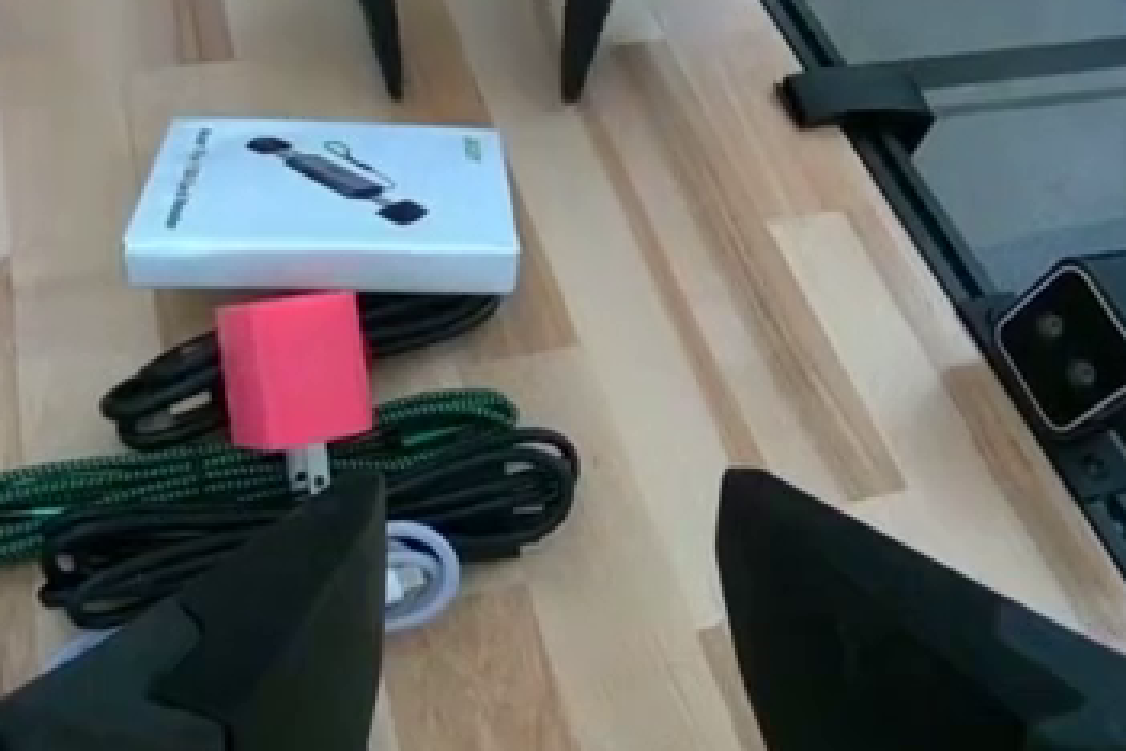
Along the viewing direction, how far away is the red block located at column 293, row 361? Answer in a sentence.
The red block located at column 293, row 361 has a depth from the camera of 272 millimeters.
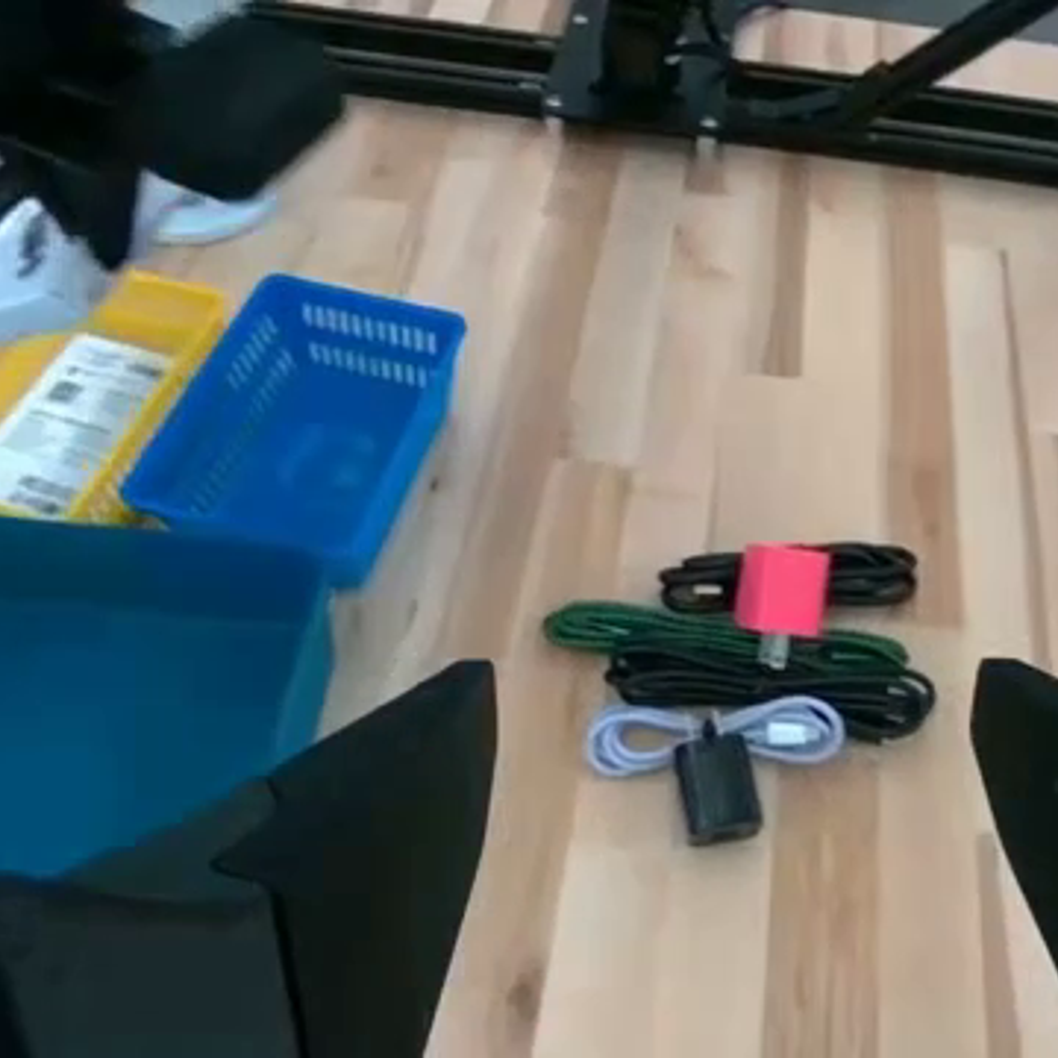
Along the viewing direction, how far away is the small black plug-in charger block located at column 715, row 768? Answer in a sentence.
The small black plug-in charger block located at column 715, row 768 has a depth from the camera of 398 millimeters.
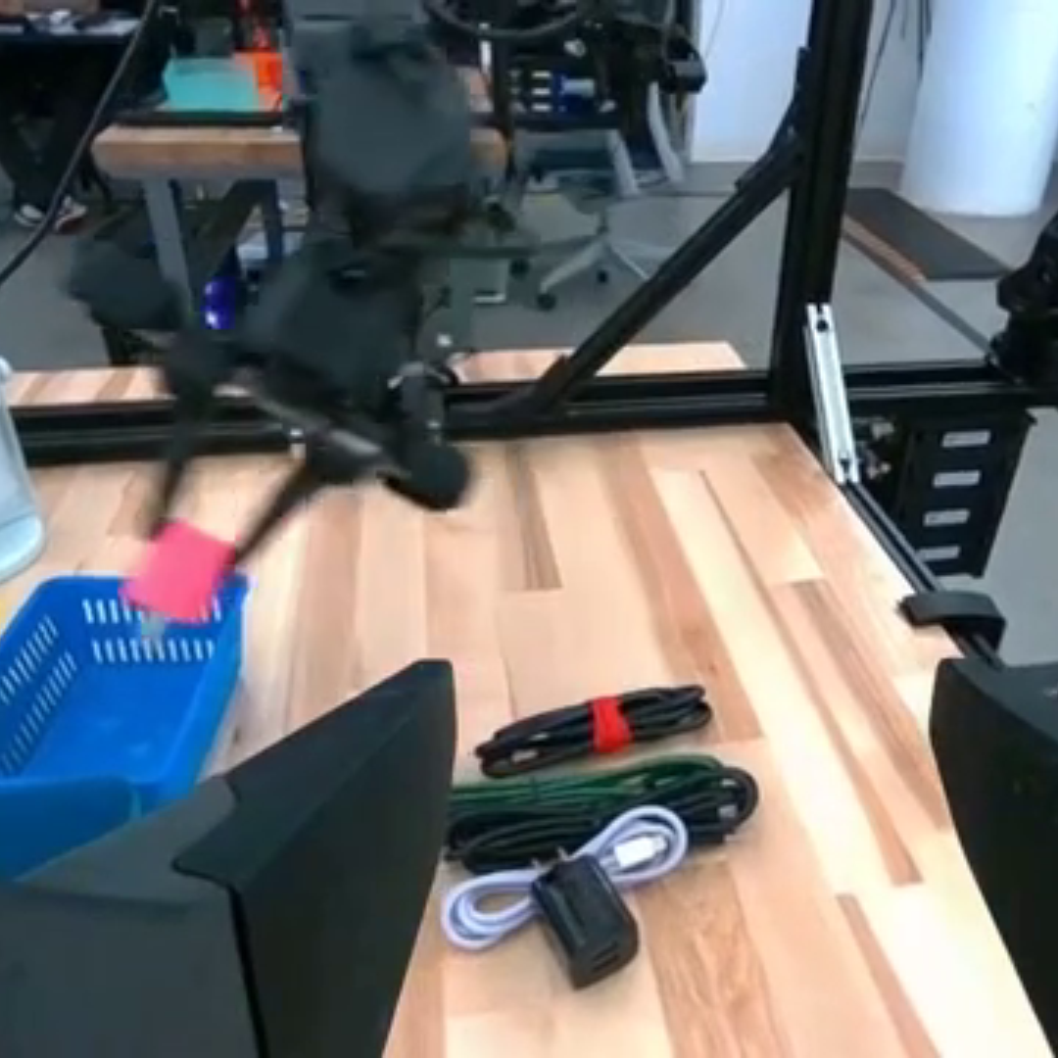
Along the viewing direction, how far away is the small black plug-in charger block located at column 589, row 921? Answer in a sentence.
The small black plug-in charger block located at column 589, row 921 has a depth from the camera of 385 millimeters.
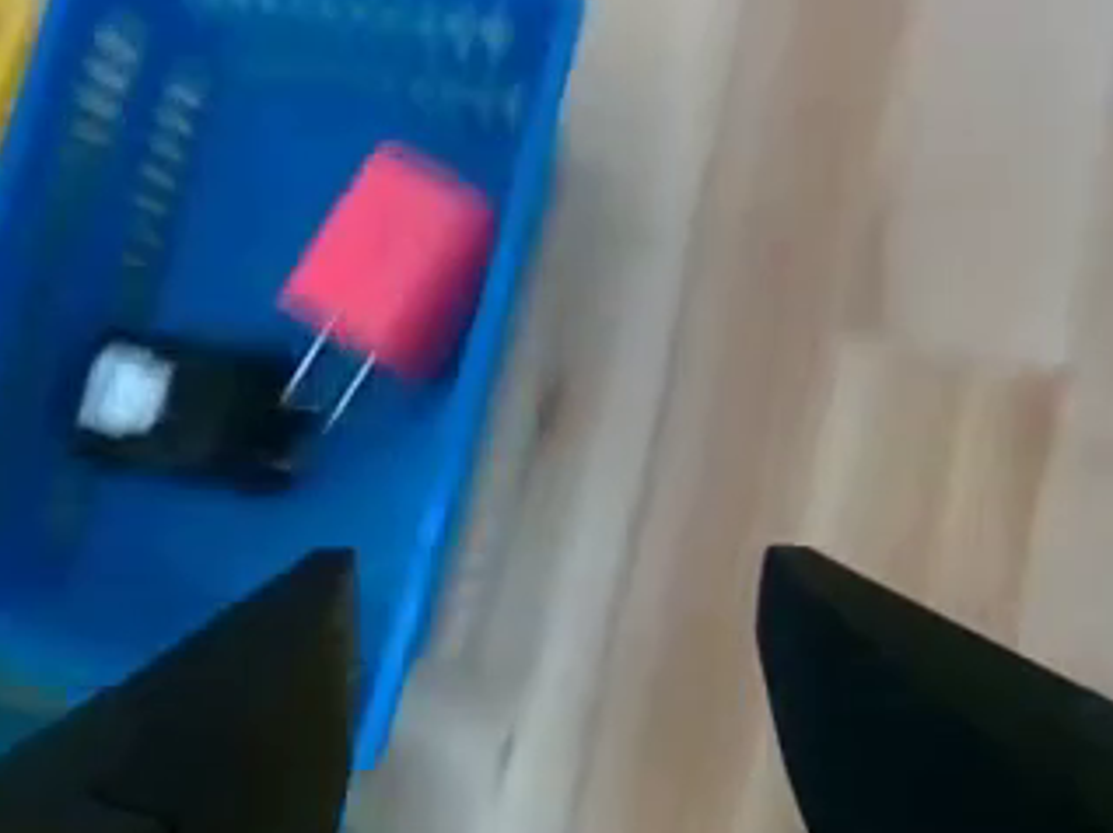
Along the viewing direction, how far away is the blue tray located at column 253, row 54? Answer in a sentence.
The blue tray located at column 253, row 54 has a depth from the camera of 263 millimeters.
